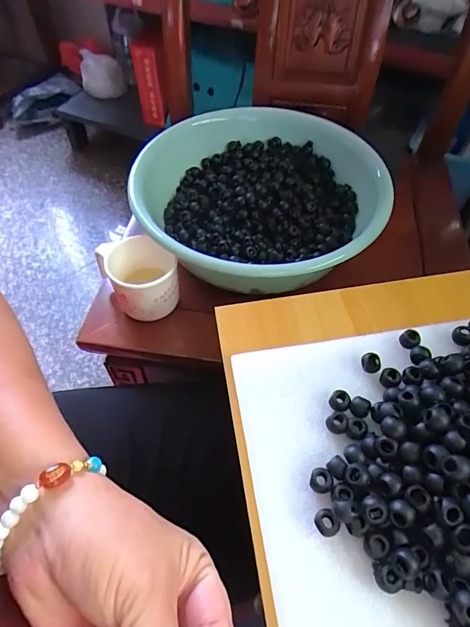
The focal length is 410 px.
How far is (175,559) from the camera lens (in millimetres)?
196

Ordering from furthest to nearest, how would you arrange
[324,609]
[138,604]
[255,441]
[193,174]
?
[193,174], [255,441], [324,609], [138,604]

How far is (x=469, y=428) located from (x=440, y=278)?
0.191m

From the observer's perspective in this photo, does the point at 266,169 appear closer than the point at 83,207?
Yes

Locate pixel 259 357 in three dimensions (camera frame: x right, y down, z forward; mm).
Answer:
(20, 36, 337)

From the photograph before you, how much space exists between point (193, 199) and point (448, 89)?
1.732 ft

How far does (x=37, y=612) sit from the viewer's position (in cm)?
18.7

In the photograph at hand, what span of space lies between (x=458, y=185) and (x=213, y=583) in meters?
1.262

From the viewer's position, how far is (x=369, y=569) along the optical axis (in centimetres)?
25.4

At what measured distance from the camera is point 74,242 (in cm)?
125.5

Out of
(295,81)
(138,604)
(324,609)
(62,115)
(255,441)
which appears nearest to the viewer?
(138,604)

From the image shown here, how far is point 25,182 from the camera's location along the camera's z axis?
148.6 cm

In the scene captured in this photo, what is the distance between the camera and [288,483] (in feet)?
0.928

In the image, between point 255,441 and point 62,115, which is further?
point 62,115

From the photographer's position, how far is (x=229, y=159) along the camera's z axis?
0.631m

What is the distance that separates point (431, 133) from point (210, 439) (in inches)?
27.53

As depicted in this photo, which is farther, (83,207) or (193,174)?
(83,207)

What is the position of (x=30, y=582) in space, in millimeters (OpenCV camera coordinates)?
(-93, 122, 188)

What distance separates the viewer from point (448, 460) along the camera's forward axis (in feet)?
0.831

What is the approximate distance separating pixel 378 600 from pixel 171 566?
138mm

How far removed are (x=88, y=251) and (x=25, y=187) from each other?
1.609ft

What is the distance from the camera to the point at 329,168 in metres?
0.634

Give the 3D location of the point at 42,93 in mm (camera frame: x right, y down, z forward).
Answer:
(-824, -941, 1769)
